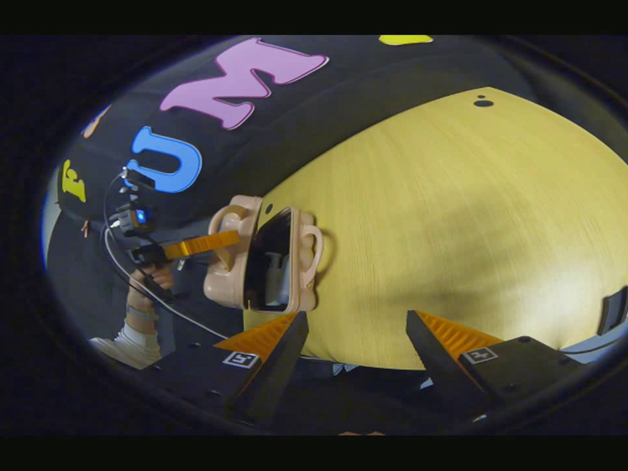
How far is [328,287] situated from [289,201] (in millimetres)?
400

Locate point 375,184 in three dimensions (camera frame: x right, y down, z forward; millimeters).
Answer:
(137, -136, 426)

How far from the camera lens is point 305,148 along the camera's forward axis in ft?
2.09

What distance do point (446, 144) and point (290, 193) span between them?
544 millimetres

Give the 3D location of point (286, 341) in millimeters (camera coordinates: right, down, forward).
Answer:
(-20, 71, 103)

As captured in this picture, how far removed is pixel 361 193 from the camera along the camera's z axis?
450 mm

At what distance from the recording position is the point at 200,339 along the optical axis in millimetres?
452

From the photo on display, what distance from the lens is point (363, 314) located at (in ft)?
1.08

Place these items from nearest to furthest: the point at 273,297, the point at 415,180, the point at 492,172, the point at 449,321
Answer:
the point at 449,321 → the point at 492,172 → the point at 415,180 → the point at 273,297

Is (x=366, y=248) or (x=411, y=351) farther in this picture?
(x=366, y=248)

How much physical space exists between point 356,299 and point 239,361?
0.32m

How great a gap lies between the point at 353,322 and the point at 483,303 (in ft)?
0.80

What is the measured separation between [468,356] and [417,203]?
0.33 meters

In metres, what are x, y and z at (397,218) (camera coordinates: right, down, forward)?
(0.156, -0.038, 0.353)

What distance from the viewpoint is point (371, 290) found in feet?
1.11

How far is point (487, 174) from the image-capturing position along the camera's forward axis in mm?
224

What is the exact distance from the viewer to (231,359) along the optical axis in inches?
2.71

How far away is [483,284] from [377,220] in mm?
252

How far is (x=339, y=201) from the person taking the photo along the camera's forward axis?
50.0 centimetres

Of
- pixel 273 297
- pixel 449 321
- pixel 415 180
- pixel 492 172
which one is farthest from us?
pixel 273 297

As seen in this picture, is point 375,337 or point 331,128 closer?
point 375,337

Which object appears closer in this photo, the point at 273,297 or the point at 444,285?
the point at 444,285

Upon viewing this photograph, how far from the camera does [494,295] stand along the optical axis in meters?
0.17
